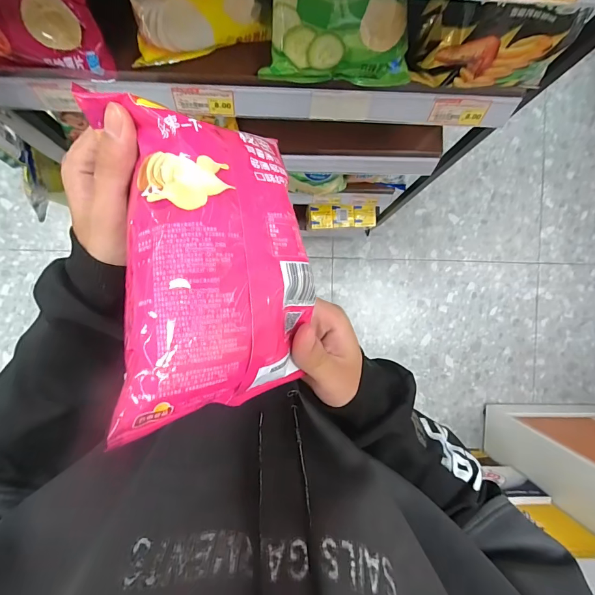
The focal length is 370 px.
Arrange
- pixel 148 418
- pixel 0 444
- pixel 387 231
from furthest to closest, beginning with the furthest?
pixel 387 231, pixel 0 444, pixel 148 418

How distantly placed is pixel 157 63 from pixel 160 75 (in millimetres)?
20

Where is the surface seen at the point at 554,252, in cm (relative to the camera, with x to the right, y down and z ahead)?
(96.6, -17.0, 140.4)

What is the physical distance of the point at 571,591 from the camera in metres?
0.28

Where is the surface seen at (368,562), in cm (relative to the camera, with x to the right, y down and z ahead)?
(3.7, 13.9, 19.5)

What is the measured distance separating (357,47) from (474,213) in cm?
117.1

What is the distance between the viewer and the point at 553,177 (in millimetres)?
1383

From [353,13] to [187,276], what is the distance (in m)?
0.34

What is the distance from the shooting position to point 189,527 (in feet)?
0.65

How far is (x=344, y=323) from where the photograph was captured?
0.871ft

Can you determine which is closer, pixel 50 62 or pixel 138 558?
pixel 138 558

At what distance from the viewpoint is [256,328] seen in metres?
0.20

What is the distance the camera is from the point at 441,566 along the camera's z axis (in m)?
0.25

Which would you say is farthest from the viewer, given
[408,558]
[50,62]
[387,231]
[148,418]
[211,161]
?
[387,231]

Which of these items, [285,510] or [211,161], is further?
[285,510]

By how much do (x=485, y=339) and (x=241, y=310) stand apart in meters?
1.44

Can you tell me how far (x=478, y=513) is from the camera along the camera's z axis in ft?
1.13

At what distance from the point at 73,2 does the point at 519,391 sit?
164.2 centimetres

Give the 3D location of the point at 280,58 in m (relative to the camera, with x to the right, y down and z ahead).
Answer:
(-0.018, -0.253, 0.396)

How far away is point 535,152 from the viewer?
1.38 meters

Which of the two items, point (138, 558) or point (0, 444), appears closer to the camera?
point (138, 558)

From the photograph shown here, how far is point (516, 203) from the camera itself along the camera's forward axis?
1.39 m

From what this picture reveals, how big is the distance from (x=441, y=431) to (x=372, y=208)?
32.87 inches
